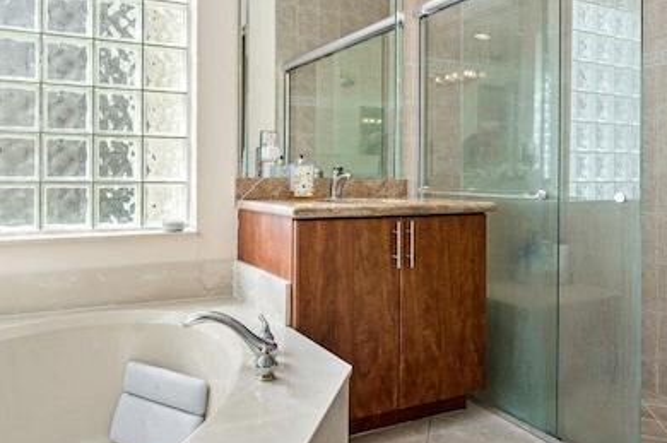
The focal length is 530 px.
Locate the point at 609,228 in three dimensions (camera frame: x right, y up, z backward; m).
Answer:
(0.97, -0.01, -2.03)

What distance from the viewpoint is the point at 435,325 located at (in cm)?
221

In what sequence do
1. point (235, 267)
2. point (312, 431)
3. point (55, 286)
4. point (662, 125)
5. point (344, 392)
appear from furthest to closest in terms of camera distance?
1. point (662, 125)
2. point (235, 267)
3. point (55, 286)
4. point (344, 392)
5. point (312, 431)

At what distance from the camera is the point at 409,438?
217cm

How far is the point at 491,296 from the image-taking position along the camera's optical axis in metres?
2.56

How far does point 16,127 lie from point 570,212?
7.00ft

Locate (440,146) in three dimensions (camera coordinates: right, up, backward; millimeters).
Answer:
(516, 380, -2675)

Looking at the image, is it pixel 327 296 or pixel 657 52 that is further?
pixel 657 52

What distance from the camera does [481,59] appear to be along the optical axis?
2.47 meters

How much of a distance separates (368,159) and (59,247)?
1.49 meters

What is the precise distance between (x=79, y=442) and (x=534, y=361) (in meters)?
1.76

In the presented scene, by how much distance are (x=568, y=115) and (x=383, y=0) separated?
111cm

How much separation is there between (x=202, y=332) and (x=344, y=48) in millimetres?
1538

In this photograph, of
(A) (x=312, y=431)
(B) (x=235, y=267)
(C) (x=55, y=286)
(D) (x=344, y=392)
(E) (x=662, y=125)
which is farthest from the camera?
(E) (x=662, y=125)

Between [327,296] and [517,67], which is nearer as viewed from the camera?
[327,296]

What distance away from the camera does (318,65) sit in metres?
2.47

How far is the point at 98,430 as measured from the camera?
1.75 m

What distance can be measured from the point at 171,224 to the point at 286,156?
62 centimetres

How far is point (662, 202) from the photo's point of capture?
280cm

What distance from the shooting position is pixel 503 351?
2500 mm

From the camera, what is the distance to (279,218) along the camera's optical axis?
1.94 m

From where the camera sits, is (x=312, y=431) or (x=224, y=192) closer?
(x=312, y=431)

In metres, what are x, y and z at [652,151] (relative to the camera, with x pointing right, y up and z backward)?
(1.57, 0.36, -2.83)
